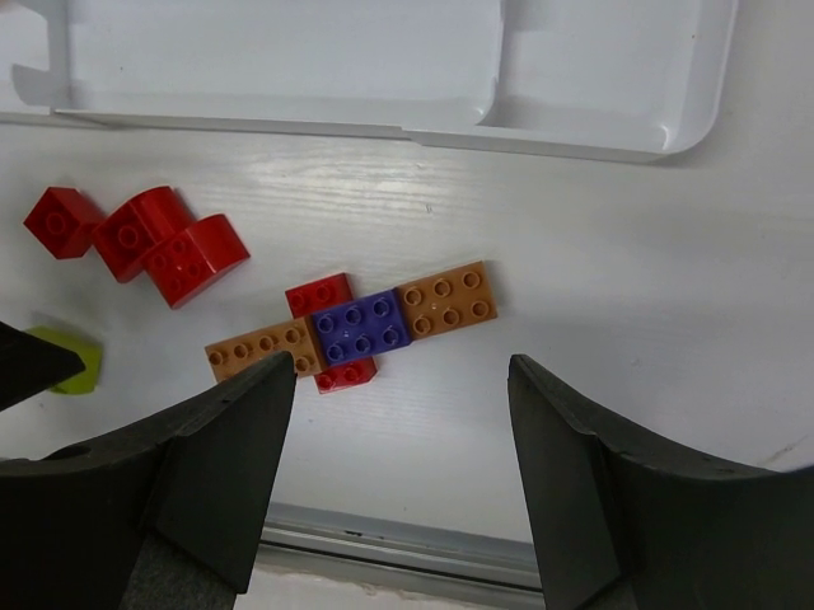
**Placing a thin print of this photo face up on a lightbox and looking down, which side would the red square plastic brick seen at (64, 219) appear on: right or left?**
left

**From the camera's perspective, should a hand pushing the red square plastic brick seen at (64, 219) sideways toward the gripper start on its left or right side?**
left

